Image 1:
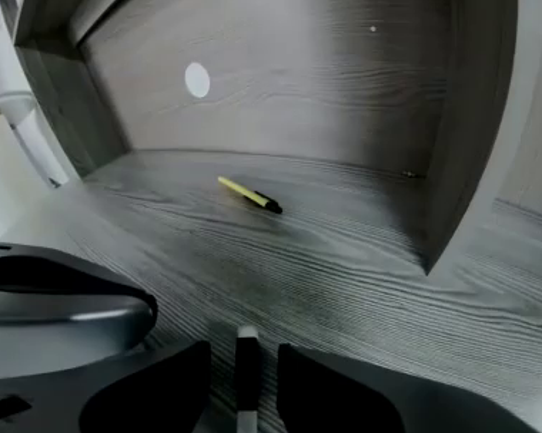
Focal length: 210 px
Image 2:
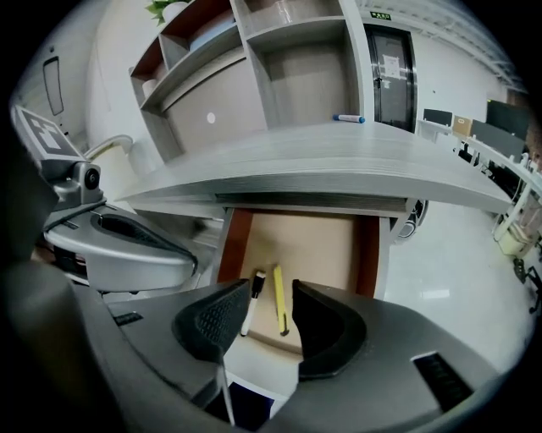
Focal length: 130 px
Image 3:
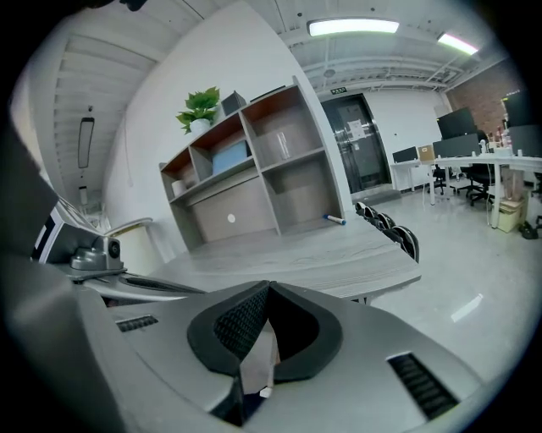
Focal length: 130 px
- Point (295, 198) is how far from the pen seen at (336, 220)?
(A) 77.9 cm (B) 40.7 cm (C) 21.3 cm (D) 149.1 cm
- (C) 21.3 cm
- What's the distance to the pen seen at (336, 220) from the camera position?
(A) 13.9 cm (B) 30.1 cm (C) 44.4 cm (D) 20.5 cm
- (C) 44.4 cm
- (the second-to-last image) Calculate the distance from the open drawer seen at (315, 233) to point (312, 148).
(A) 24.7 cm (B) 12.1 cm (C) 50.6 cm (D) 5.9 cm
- (B) 12.1 cm
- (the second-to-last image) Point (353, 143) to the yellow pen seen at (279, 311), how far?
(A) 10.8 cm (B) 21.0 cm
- (B) 21.0 cm
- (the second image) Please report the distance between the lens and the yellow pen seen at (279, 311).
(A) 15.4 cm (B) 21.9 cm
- (A) 15.4 cm
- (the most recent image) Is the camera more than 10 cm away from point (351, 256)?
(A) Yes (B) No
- (A) Yes
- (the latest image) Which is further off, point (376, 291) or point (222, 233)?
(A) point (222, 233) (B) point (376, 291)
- (A) point (222, 233)
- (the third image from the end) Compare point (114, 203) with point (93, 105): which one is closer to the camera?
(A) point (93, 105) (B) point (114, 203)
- (B) point (114, 203)
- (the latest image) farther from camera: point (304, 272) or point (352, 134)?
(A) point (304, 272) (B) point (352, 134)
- (B) point (352, 134)
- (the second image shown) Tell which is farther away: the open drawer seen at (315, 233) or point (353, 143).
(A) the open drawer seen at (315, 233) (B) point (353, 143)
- (A) the open drawer seen at (315, 233)
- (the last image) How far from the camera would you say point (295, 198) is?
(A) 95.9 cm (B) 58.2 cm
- (B) 58.2 cm
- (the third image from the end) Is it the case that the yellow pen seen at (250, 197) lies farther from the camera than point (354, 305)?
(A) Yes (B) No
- (A) Yes
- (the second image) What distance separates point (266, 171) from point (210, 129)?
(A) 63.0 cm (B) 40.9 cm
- (A) 63.0 cm
